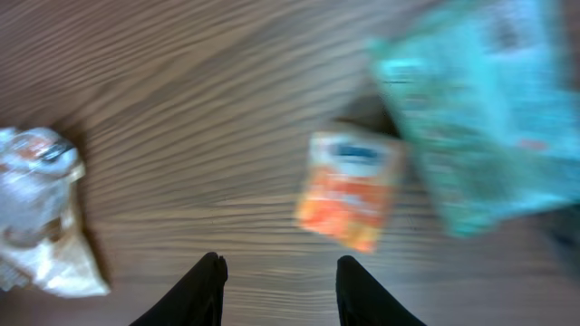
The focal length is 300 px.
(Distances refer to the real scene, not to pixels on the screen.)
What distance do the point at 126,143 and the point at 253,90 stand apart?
134 mm

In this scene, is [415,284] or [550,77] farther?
[415,284]

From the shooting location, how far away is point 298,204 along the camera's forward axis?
0.22m

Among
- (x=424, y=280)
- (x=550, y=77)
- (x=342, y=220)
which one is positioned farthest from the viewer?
(x=424, y=280)

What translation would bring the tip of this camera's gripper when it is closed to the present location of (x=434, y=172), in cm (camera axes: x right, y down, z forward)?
(7.9, -2.9, 6.1)

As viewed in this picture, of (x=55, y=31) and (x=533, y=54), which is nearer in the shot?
(x=533, y=54)

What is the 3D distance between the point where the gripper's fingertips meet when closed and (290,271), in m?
0.16

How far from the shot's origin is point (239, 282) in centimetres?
27.1

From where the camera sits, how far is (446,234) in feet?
0.64

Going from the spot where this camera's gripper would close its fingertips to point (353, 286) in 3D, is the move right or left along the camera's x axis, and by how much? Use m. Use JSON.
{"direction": "right", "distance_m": 0.017}

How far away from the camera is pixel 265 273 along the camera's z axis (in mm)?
257

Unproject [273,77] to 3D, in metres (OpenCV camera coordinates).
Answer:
(-0.010, -0.057, 0.198)

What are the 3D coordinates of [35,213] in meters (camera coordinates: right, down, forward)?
(-0.234, 0.048, 0.271)

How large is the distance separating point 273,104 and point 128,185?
0.554ft

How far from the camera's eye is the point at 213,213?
0.832 feet

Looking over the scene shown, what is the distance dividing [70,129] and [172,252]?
5.96 inches

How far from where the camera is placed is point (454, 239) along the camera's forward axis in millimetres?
195

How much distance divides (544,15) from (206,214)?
25.4cm

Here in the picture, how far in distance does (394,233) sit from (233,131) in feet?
0.45

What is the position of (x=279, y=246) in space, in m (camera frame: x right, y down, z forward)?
(-0.006, 0.070, 0.243)

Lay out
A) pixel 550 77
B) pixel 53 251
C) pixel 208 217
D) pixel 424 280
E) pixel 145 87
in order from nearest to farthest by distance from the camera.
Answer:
pixel 550 77, pixel 424 280, pixel 145 87, pixel 208 217, pixel 53 251

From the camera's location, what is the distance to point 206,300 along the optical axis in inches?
2.95

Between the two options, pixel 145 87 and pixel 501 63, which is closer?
pixel 501 63

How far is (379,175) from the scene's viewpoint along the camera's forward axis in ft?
0.54

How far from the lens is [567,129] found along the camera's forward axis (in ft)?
0.44

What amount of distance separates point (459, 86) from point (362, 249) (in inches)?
4.27

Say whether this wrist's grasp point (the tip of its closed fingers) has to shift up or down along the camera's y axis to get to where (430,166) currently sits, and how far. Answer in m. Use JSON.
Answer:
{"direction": "up", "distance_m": 0.032}
